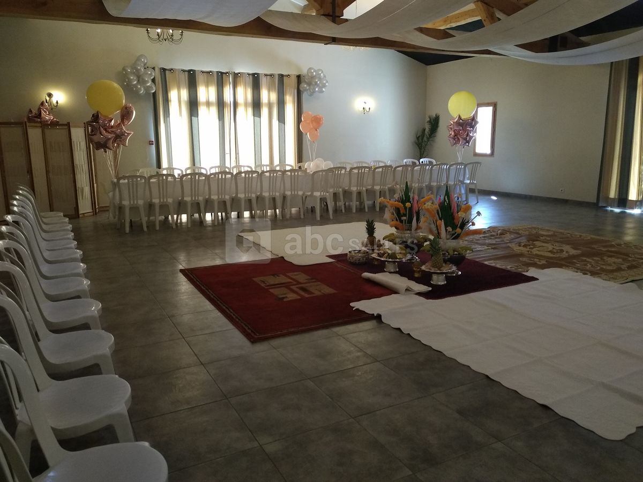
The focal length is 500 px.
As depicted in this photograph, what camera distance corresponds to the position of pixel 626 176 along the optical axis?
9.14 m

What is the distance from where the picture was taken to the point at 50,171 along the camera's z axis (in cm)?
839

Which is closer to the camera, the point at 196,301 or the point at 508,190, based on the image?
the point at 196,301

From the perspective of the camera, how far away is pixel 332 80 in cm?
1238

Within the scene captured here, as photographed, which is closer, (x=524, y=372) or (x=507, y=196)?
(x=524, y=372)

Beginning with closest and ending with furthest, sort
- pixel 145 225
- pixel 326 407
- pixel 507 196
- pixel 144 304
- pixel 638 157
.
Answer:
pixel 326 407, pixel 144 304, pixel 145 225, pixel 638 157, pixel 507 196

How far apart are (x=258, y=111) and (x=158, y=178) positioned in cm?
451

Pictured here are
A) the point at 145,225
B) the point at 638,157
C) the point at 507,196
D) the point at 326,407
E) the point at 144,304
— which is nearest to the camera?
the point at 326,407

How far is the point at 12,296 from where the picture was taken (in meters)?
2.31

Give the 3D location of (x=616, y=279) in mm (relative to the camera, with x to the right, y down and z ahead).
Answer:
(2776, 366, 4695)

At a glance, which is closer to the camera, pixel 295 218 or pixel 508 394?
pixel 508 394

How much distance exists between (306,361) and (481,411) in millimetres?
1091

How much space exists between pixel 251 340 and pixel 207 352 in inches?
12.2

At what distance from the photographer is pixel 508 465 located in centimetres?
211

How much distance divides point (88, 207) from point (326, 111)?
6.04 m

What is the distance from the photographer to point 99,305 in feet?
9.32

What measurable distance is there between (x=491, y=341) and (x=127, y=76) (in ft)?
29.6

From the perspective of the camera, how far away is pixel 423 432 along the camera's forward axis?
92.6 inches

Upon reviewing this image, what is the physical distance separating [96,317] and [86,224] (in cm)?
607

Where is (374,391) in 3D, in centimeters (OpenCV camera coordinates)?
(29, 82, 274)

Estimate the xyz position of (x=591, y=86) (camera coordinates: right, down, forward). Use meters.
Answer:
(5.22, -2.99, 9.66)

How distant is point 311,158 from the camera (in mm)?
12273

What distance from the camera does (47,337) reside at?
7.68 feet
